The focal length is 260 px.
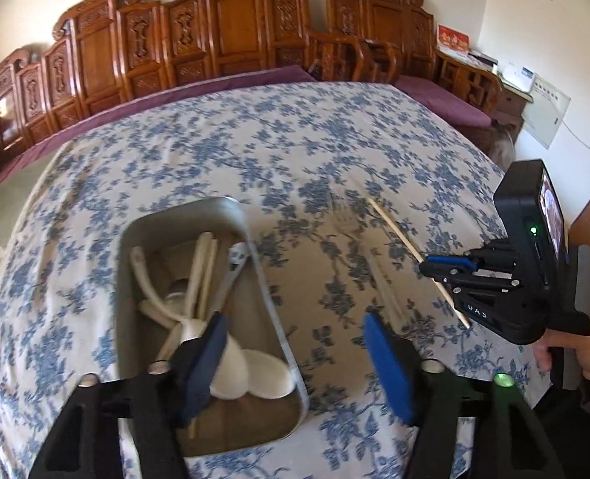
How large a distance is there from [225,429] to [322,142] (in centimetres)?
40.2

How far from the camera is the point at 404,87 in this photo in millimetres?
949

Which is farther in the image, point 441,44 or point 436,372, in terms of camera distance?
point 441,44

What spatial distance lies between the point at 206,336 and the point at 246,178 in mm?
278

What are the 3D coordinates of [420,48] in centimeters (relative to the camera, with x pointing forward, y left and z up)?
(112.3, -74.2, 115.2)

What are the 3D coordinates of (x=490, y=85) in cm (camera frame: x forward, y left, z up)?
(87.9, -98.5, 80.0)

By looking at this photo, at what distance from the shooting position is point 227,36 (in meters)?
0.921

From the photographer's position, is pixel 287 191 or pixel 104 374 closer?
pixel 104 374

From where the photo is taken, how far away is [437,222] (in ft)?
0.990

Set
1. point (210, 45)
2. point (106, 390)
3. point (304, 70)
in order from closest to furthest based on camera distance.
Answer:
1. point (106, 390)
2. point (210, 45)
3. point (304, 70)

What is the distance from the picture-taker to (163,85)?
3.207ft

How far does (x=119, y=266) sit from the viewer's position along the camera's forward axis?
0.617 feet

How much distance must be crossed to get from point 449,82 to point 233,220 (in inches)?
62.05

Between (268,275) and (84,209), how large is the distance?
31.7 centimetres

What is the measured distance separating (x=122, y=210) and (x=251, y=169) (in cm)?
19.3

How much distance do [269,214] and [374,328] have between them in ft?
0.716

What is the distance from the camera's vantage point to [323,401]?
175 mm

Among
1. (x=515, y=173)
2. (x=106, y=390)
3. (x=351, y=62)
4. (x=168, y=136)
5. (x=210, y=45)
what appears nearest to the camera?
(x=106, y=390)

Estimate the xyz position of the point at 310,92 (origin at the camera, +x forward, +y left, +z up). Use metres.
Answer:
(0.576, -0.038, 0.365)

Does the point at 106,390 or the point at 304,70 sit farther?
the point at 304,70

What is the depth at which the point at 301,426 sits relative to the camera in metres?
0.162

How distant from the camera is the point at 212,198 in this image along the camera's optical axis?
23.6 cm

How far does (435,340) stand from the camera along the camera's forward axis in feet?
0.674
